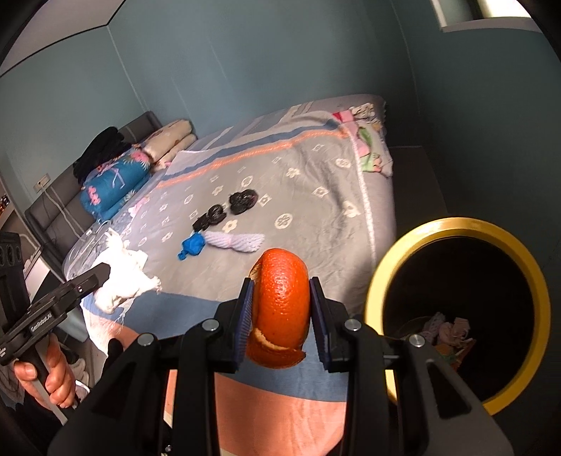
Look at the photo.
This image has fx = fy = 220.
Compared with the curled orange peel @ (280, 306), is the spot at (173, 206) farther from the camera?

yep

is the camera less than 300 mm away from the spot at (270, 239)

nope

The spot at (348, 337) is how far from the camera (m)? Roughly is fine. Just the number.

0.07

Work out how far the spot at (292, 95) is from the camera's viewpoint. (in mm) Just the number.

1505

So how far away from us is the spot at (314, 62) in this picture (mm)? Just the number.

1247

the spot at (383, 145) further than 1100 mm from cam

nope

